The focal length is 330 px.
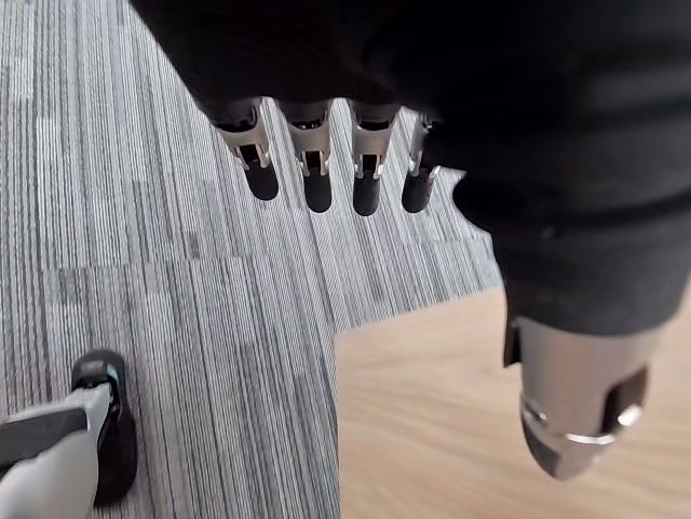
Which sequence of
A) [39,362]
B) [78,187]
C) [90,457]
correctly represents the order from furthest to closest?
[78,187] → [39,362] → [90,457]

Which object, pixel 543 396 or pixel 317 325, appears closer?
pixel 543 396

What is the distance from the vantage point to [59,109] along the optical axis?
0.520 m

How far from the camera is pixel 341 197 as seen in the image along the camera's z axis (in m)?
0.729

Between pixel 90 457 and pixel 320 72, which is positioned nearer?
pixel 320 72

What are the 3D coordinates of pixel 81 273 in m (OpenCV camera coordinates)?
(-0.393, 0.007, 0.470)

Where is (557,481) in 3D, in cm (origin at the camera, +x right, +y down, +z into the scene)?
(13.8, 14.6, 22.4)

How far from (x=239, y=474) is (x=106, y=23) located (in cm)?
80.9

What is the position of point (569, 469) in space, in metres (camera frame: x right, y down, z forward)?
(0.041, 0.039, 0.063)

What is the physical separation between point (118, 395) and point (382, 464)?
0.353 m

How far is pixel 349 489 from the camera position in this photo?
464 millimetres

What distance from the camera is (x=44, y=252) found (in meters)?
0.457

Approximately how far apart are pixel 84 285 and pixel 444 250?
2.353 feet

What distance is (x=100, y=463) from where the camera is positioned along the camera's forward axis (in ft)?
1.338

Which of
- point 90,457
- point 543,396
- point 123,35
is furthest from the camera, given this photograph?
point 123,35

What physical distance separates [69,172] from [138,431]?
39.9 centimetres

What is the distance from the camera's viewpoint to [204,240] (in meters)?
0.560

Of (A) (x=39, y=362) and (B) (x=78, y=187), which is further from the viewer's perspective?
(B) (x=78, y=187)

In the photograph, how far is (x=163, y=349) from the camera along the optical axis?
486 mm

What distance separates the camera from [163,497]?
43.5cm

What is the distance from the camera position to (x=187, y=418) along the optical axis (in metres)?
0.473

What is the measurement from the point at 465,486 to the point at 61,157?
69.1cm

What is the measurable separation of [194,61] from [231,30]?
1.3 centimetres
